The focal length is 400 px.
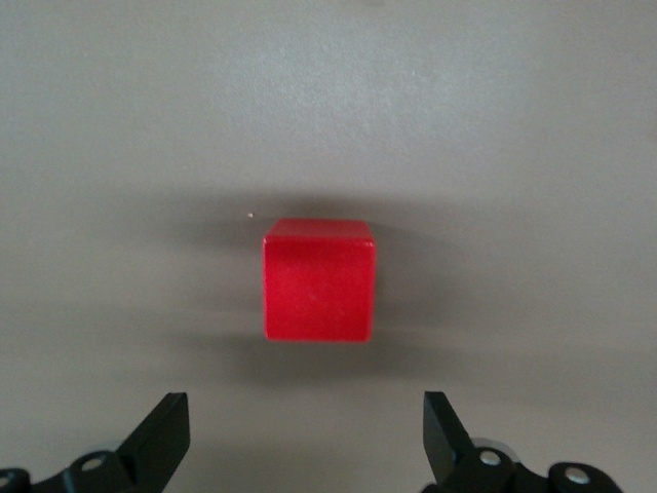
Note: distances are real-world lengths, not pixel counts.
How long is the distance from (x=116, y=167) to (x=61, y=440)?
182 mm

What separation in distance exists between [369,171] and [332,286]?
0.07m

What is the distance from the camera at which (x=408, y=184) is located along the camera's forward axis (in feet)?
0.70

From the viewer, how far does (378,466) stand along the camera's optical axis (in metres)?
0.26

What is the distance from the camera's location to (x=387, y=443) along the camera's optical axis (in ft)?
0.83

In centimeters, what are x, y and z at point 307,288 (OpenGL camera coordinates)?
(-1.1, -1.7, -17.7)

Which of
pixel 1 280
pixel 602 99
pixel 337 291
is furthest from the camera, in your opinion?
pixel 1 280

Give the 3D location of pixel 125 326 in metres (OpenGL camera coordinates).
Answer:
(-0.122, -0.045, -0.234)

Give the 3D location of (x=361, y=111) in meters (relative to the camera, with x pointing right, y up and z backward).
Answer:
(0.015, 0.071, -0.204)

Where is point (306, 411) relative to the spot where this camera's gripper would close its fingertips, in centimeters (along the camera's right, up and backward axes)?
(-0.5, -3.8, -8.3)

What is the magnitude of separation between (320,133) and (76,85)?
0.416ft

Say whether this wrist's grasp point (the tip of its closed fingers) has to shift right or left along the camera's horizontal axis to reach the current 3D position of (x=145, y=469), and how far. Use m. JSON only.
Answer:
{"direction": "left", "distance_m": 0.045}

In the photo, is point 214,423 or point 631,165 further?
point 214,423

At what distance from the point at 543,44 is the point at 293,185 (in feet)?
0.47

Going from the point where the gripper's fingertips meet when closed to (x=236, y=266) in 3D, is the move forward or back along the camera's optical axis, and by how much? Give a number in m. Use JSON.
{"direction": "forward", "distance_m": 0.061}

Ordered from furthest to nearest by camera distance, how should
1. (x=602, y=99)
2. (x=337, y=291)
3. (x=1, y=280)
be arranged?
1. (x=1, y=280)
2. (x=602, y=99)
3. (x=337, y=291)

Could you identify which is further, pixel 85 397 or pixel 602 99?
pixel 85 397

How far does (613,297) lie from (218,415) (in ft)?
0.81

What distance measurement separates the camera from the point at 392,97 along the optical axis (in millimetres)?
202

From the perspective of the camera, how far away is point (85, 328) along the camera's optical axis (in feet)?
0.77

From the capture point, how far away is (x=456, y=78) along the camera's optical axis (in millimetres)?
199

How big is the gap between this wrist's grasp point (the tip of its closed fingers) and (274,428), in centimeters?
10.4

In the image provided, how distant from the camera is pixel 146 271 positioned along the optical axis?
8.89 inches

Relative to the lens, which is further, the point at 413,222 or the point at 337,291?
the point at 413,222

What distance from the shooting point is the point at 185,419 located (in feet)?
0.49

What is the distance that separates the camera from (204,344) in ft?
0.78

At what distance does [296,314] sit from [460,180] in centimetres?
11.2
